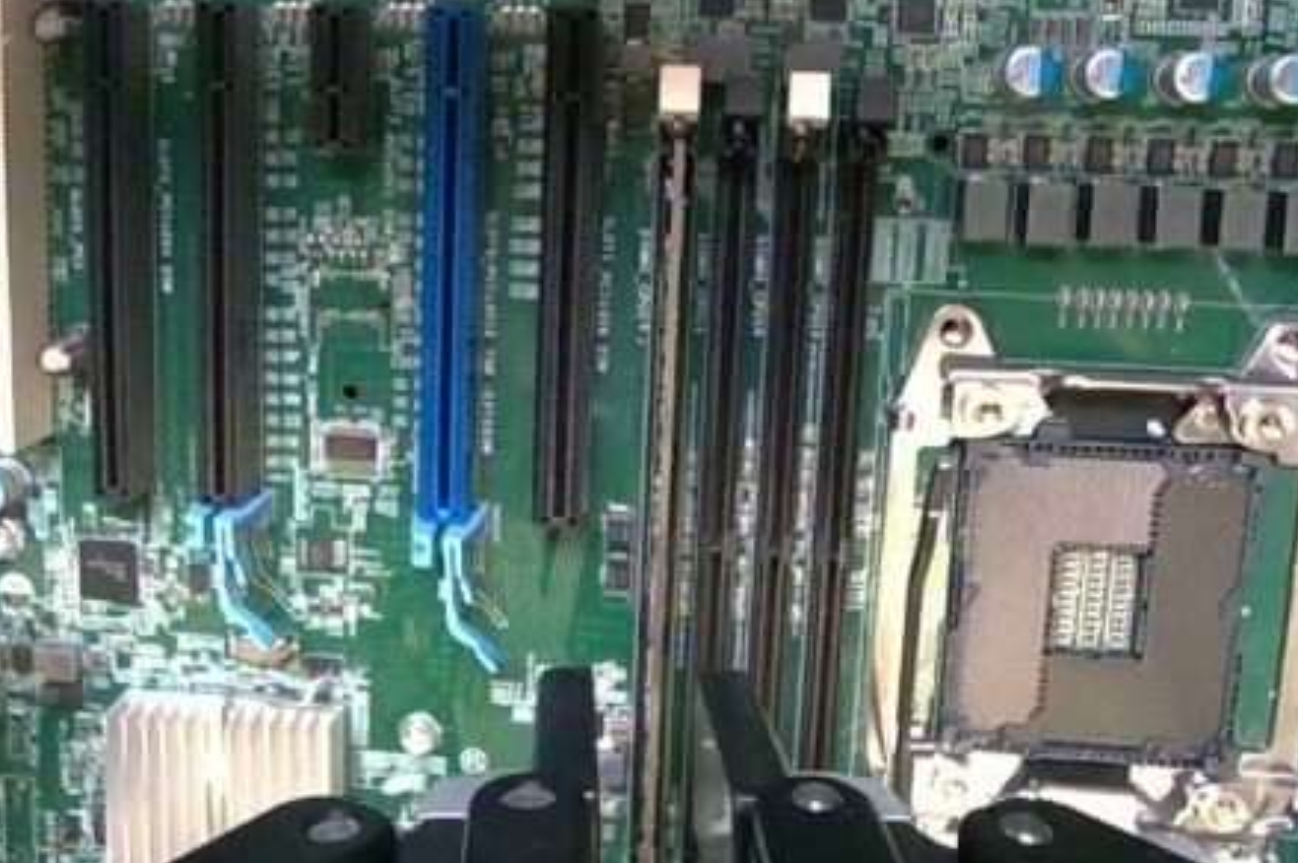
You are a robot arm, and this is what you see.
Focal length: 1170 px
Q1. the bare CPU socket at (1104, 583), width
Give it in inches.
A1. 1.9 inches

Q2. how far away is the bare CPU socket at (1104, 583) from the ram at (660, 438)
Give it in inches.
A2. 3.3 inches

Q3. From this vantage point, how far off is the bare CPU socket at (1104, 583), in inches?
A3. 8.1 inches

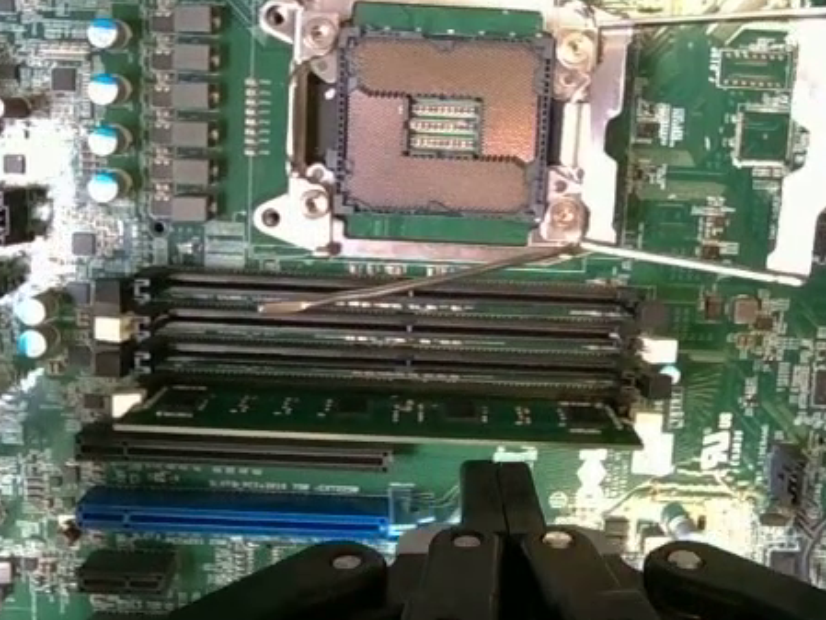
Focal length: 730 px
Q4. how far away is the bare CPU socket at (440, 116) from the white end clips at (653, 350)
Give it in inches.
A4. 3.4 inches

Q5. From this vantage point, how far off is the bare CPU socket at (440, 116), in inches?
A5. 8.0 inches

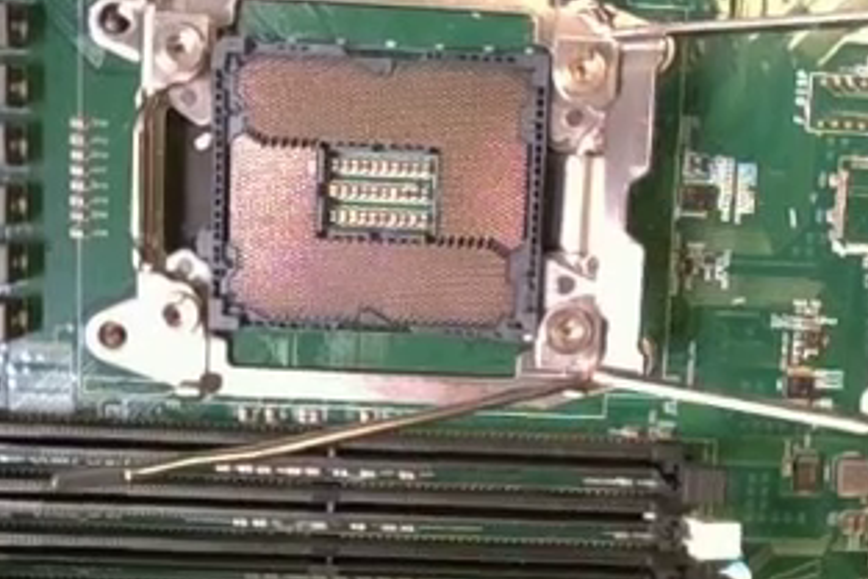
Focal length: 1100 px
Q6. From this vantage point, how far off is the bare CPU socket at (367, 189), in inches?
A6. 7.8 inches

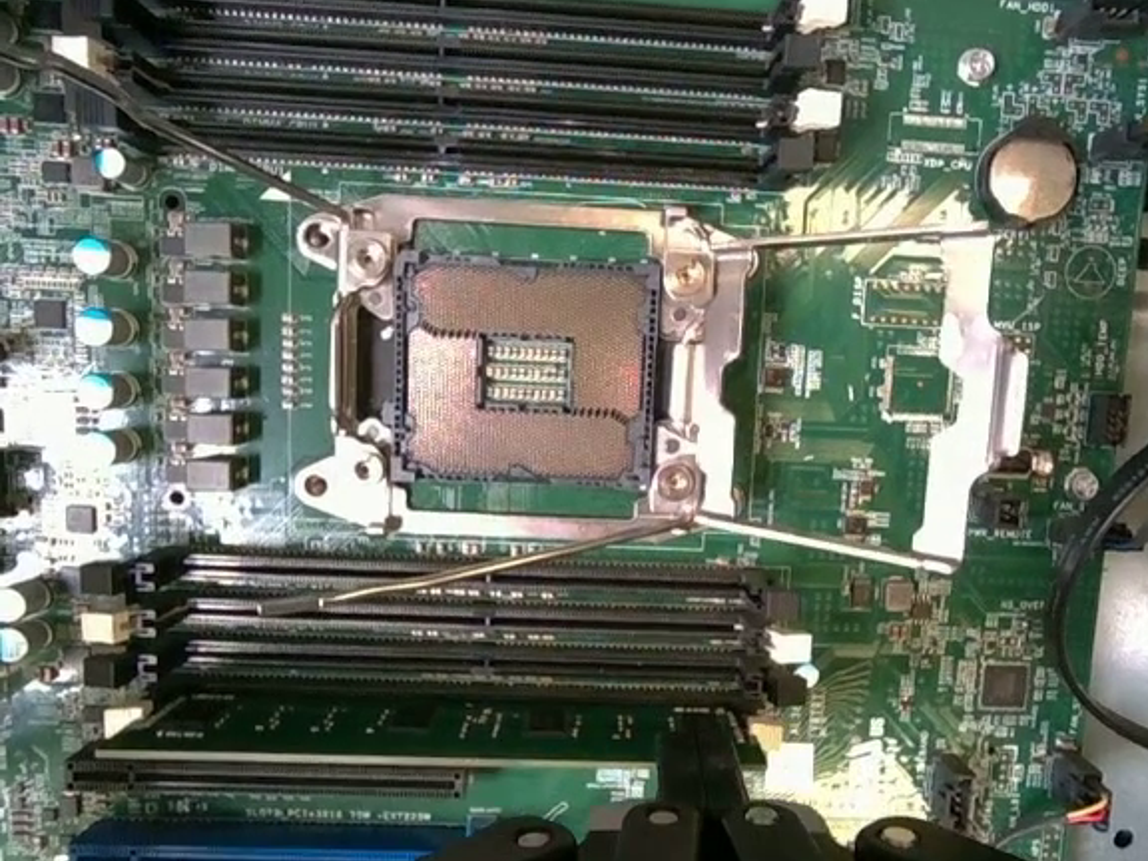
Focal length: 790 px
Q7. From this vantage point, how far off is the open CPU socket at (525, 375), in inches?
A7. 7.1 inches

